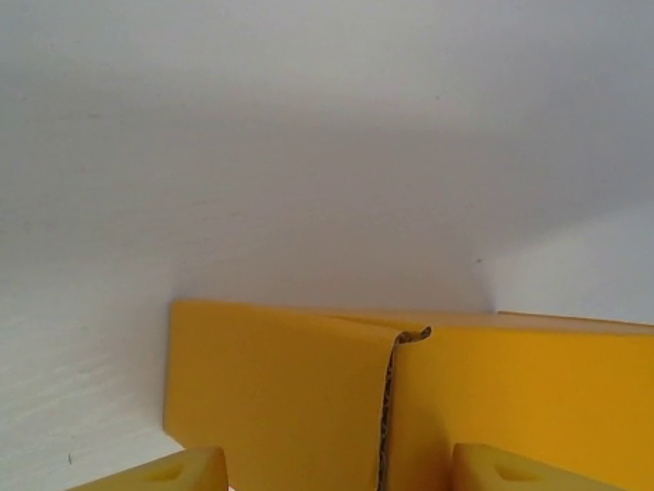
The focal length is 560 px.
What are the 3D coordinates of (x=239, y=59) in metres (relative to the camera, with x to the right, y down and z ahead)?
(-0.029, -0.061, 0.185)

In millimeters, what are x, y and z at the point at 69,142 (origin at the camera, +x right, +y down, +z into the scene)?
(-71, -28, 153)

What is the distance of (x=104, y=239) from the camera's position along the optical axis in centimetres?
15.8

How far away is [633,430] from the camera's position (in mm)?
129

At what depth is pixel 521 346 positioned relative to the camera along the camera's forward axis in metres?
0.11

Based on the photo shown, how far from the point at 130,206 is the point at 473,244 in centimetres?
14.8

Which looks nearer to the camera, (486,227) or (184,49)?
(184,49)

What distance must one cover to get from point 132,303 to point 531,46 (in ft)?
0.73

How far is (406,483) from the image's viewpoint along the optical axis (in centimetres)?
8.9

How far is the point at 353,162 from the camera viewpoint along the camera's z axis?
0.689ft

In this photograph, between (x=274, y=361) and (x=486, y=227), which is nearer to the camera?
(x=274, y=361)

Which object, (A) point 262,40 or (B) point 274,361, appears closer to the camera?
(B) point 274,361

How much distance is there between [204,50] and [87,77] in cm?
3.8

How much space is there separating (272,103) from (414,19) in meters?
0.08

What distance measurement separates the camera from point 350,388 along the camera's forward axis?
0.10m

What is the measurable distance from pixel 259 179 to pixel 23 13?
8.0cm

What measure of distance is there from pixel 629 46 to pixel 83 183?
31.4cm

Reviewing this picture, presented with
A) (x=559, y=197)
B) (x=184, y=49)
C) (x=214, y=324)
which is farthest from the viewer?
(x=559, y=197)

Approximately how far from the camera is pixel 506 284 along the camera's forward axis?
25.9cm

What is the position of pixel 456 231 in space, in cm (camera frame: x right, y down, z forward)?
(5.5, -0.6, 24.1)

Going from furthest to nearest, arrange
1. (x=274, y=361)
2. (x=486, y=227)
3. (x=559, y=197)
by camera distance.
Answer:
(x=559, y=197) → (x=486, y=227) → (x=274, y=361)

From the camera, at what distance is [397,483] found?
8.8cm

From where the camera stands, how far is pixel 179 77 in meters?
0.17
